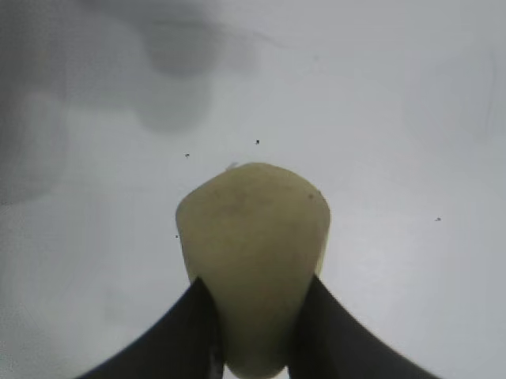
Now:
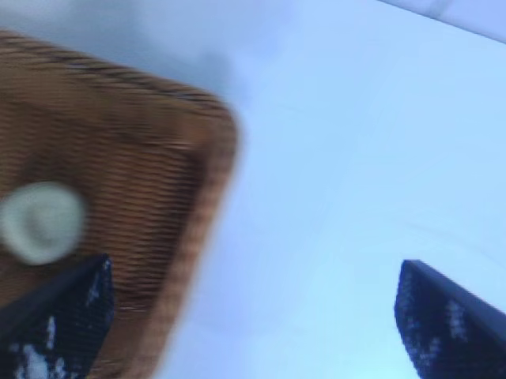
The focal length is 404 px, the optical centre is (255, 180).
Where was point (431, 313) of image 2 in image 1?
on the gripper
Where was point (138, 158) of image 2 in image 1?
out of view
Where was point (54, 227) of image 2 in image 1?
out of view
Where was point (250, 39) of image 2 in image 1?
out of view
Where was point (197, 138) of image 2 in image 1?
out of view
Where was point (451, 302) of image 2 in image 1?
on the gripper
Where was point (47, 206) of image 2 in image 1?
out of view
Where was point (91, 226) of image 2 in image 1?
out of view
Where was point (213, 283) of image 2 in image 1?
out of view
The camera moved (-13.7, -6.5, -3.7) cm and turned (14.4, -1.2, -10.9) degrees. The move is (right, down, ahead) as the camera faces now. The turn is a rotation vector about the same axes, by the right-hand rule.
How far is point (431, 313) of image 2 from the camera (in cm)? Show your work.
Match in image 1: it moves with the camera, so can't triangulate
Depth ≈ 10.2 cm
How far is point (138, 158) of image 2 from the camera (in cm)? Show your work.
Match in image 1: out of view, so can't triangulate
Depth ≈ 31.1 cm
